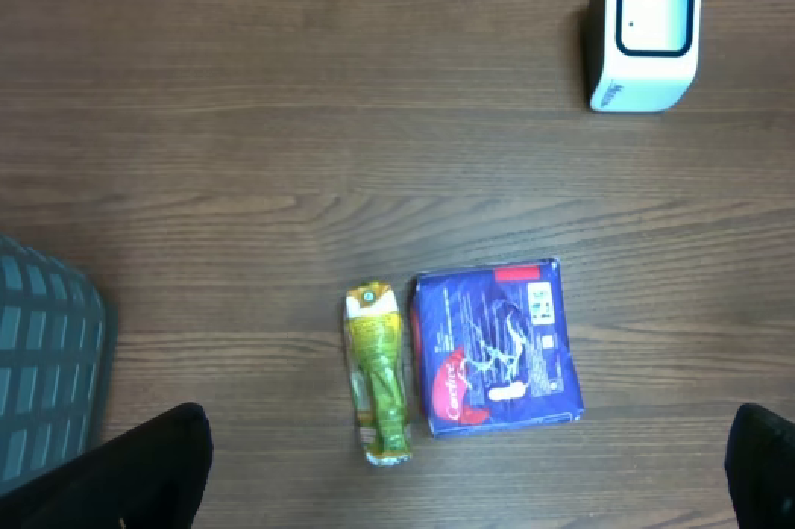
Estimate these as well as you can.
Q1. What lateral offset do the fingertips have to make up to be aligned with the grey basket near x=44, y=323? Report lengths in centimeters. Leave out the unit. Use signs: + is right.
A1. -26.6

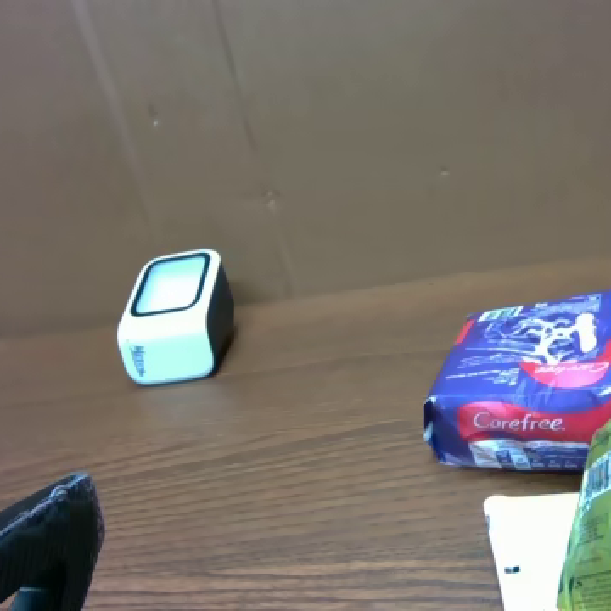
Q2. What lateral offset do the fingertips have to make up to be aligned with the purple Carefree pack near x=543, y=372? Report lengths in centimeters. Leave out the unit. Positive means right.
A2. +10.3

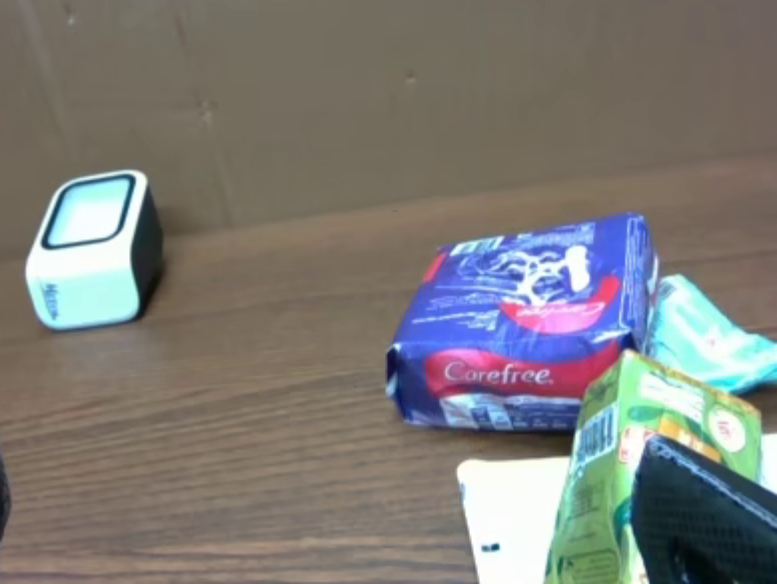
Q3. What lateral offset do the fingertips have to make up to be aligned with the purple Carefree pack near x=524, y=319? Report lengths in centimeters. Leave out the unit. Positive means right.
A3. +10.0

